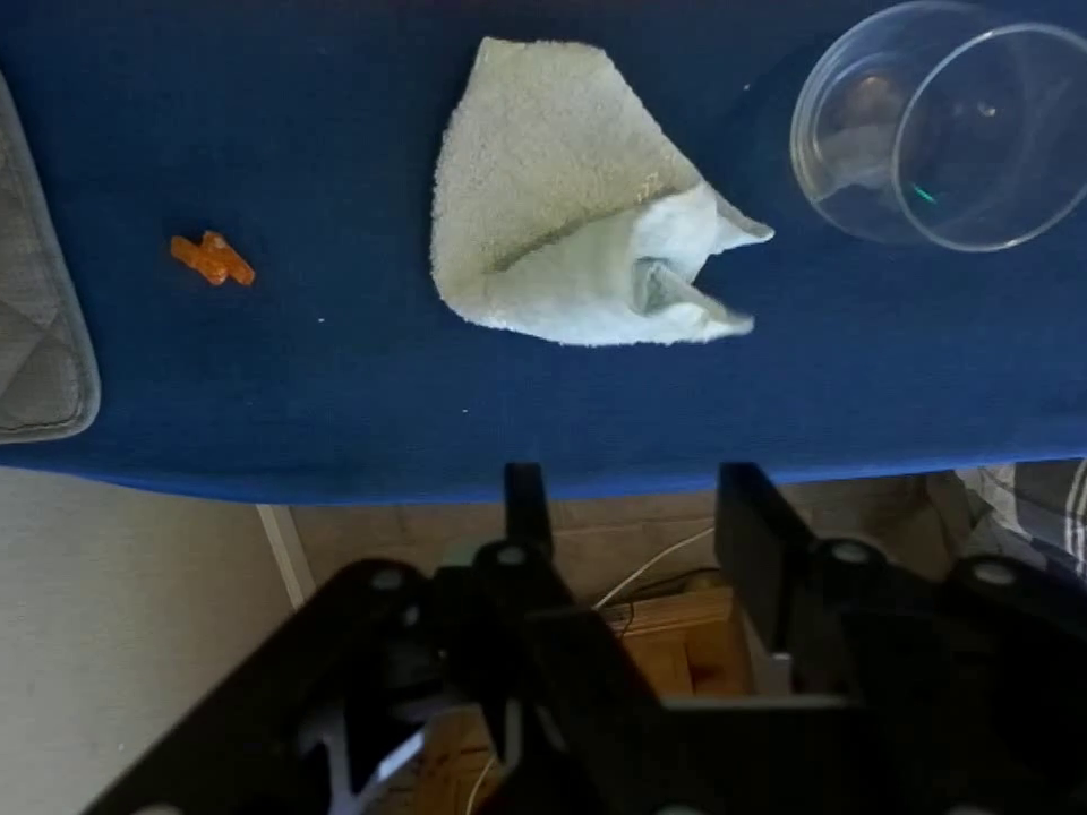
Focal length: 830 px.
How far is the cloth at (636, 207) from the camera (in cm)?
38.2
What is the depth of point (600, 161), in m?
0.367
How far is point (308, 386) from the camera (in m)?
0.433
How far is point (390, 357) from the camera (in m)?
0.424
